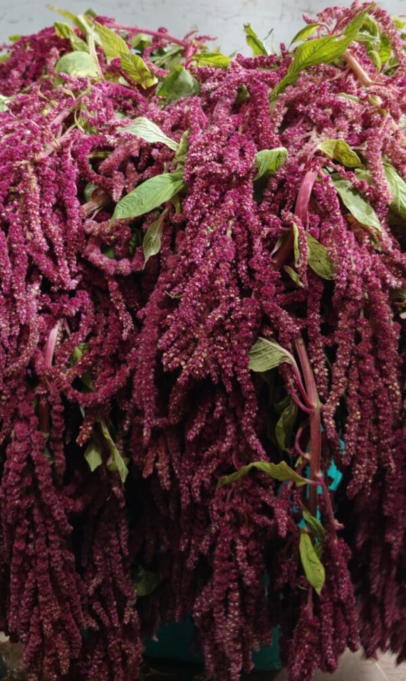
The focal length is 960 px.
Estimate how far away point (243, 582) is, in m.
1.26
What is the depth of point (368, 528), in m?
1.28
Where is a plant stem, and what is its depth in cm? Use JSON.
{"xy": [312, 422], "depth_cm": 122.2}
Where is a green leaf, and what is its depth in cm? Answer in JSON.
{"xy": [320, 51], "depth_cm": 132.6}
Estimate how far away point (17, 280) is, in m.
1.28
